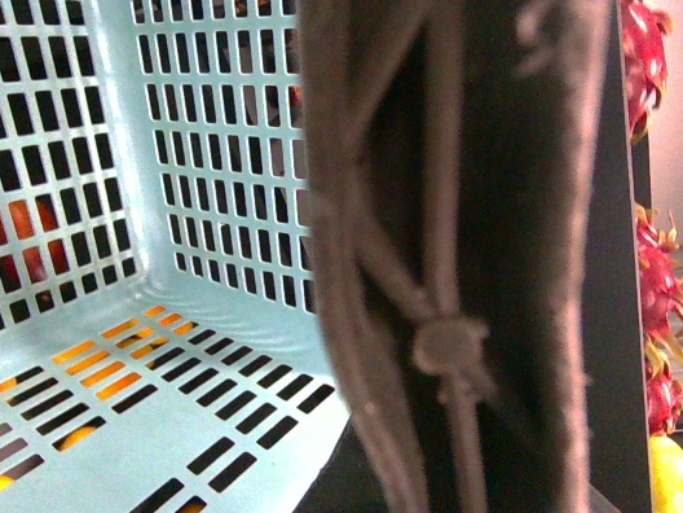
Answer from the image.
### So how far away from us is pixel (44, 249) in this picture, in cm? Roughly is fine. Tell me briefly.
Pixel (44, 249) appears at a camera distance of 30 centimeters.

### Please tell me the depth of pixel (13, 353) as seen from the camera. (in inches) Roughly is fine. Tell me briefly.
Measured from the camera, pixel (13, 353) is 12 inches away.

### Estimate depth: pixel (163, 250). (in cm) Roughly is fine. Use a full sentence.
The estimated depth of pixel (163, 250) from the camera is 35 centimeters.

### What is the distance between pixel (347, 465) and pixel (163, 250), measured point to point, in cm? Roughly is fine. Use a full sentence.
Pixel (163, 250) lies at a distance from pixel (347, 465) of about 31 centimeters.

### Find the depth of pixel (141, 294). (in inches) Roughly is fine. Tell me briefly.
The camera is separated from pixel (141, 294) by 14 inches.

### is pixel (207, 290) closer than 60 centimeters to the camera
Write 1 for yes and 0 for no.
1

